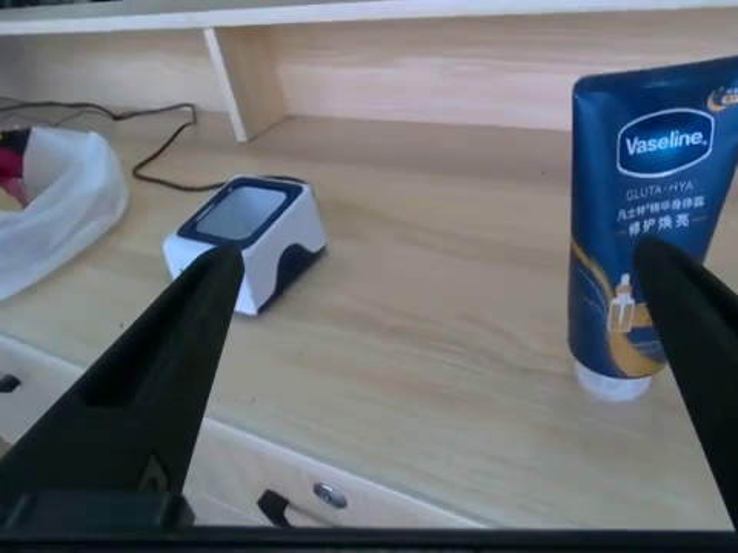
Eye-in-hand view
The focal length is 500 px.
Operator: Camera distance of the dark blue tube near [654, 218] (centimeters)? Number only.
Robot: 23.8
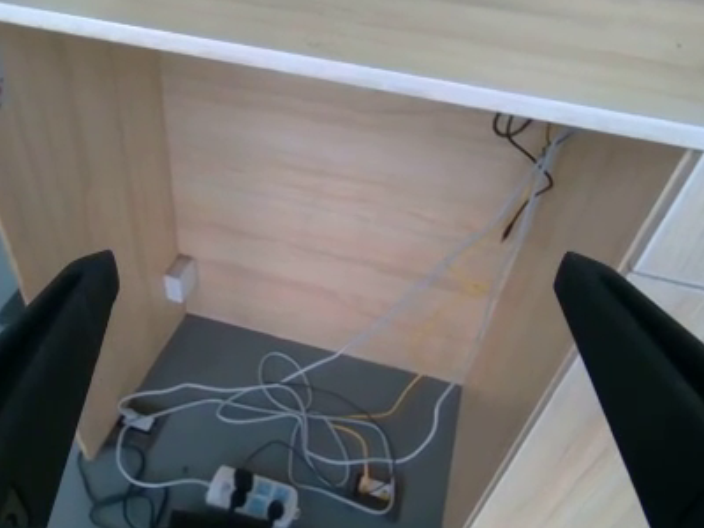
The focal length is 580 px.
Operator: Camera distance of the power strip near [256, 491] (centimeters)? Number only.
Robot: 118.8
